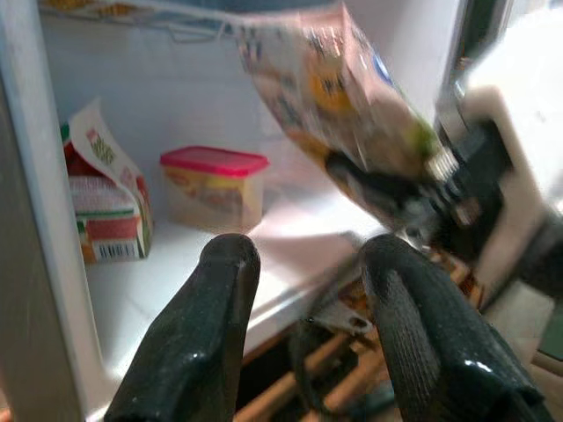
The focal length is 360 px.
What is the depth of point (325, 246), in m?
0.33
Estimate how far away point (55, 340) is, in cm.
15.2
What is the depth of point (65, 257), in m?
0.14
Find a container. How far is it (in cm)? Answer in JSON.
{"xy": [214, 184], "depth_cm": 31.6}
